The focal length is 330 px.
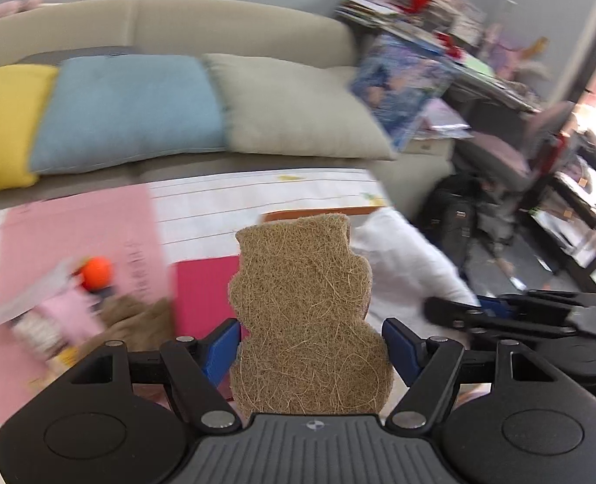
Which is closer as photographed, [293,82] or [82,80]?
[82,80]

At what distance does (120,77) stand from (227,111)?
0.857 ft

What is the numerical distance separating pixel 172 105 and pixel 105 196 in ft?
0.724

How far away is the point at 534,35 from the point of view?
4.460 ft

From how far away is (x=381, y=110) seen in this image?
2.935 feet

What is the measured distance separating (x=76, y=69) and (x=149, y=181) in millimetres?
365

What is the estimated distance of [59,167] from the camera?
0.461 meters

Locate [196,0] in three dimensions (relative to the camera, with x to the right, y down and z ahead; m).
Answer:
(-0.391, -0.899, 0.925)

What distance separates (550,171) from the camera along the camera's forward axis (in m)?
1.209

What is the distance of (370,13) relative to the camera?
45.48 inches

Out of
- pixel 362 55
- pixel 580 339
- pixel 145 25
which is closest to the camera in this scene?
pixel 580 339

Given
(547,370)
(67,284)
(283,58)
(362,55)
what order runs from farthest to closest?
1. (362,55)
2. (283,58)
3. (67,284)
4. (547,370)

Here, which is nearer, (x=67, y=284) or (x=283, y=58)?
(x=67, y=284)

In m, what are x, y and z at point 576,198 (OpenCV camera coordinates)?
(1.555, -0.257, 1.320)

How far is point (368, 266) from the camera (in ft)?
0.498

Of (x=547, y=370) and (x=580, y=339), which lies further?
(x=580, y=339)

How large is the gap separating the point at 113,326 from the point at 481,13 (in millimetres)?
2324

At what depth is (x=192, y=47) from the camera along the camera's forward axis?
985 millimetres

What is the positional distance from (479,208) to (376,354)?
110.0 centimetres

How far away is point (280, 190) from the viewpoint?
2.019 feet

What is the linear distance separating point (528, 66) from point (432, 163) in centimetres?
139.4

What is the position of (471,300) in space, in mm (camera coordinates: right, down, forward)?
(115, 39, 193)

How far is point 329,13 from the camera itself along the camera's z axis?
4.280 ft
